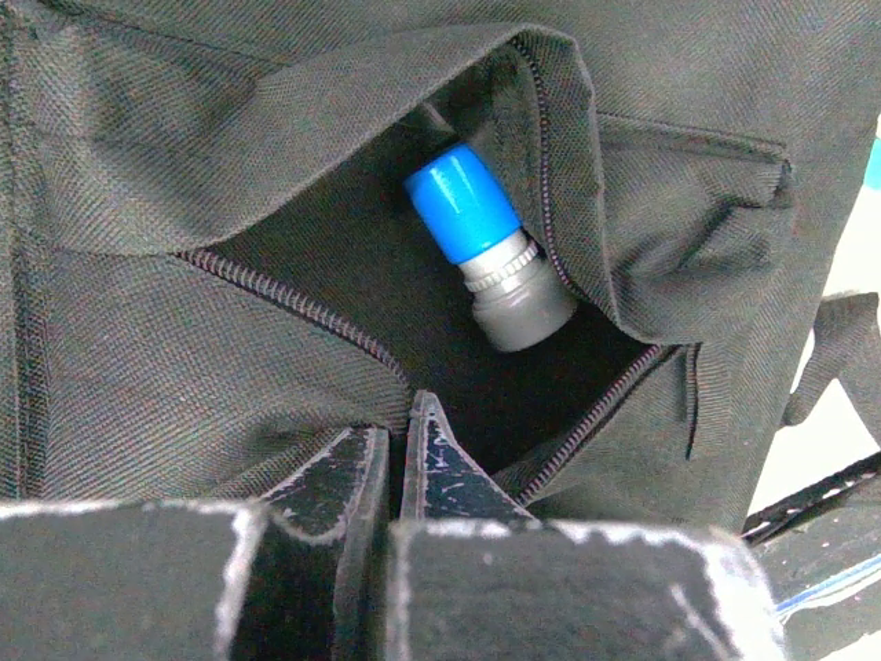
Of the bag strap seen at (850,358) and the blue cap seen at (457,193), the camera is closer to the blue cap.
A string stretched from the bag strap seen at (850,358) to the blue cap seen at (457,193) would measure 21.2 cm.
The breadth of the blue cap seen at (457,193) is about 2.4 cm.
